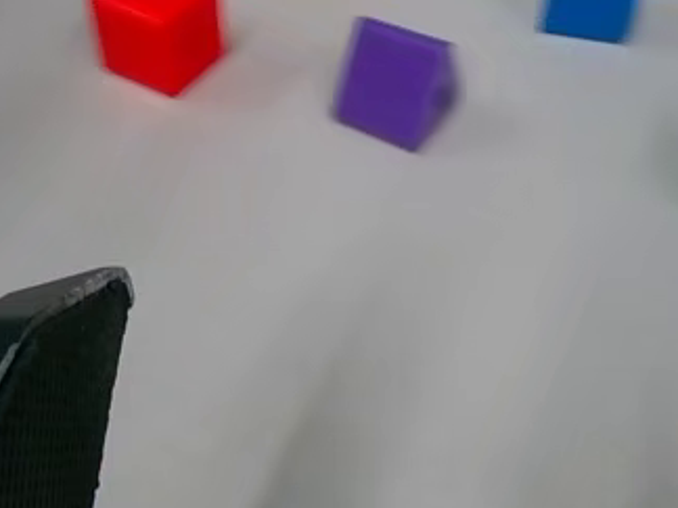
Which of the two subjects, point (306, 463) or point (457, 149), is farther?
point (457, 149)

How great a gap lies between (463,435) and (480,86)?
12.4 centimetres

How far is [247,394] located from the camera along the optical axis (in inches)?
7.28

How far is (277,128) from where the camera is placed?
0.24m

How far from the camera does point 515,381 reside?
0.19 metres

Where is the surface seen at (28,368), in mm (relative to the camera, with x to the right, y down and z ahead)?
(-26, 10, 70)

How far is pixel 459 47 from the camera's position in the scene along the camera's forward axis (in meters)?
0.28

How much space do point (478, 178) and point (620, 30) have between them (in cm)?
8.7

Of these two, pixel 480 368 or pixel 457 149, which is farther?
pixel 457 149

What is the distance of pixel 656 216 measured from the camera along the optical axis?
22.4 centimetres

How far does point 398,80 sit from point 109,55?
9.1 centimetres

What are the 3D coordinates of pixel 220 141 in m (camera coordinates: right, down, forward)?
(-0.035, -0.033, 0.241)

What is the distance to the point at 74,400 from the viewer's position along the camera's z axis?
82mm

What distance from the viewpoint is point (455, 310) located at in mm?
201

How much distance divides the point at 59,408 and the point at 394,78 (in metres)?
0.17

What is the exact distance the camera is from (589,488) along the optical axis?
0.17 meters

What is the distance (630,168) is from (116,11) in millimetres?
156

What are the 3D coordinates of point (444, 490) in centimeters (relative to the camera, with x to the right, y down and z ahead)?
(2.2, 4.9, 17.1)

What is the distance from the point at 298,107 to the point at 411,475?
12.3 centimetres

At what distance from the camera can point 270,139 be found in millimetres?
242
